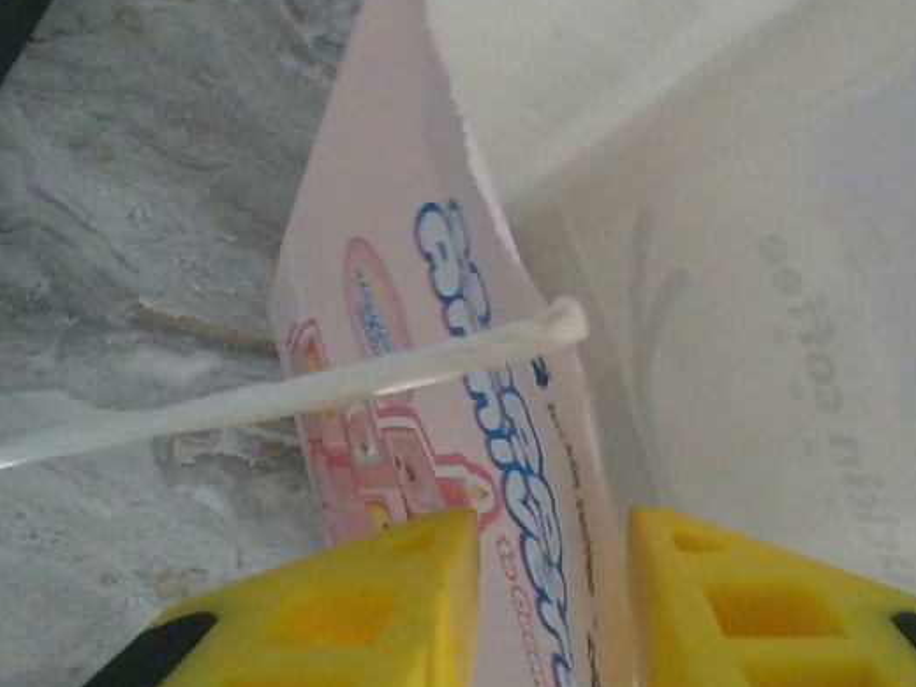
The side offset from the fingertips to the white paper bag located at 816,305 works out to 7.1 cm to the right.
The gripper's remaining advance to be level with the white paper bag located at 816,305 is 9.7 cm.
